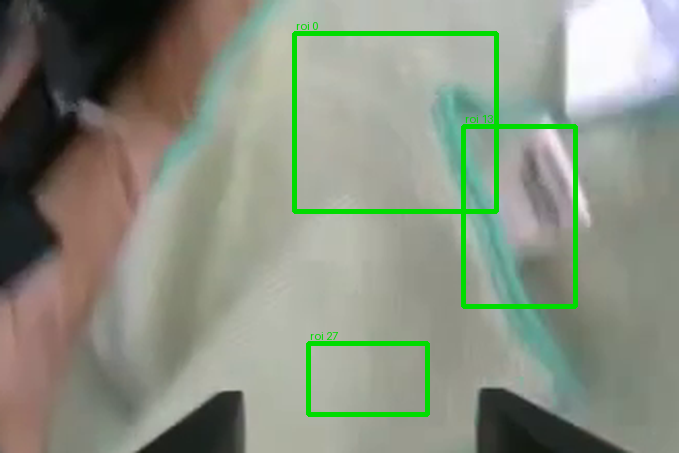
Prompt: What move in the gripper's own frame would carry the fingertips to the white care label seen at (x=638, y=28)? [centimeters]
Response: 7.6 right, 6.2 up and 9.1 forward

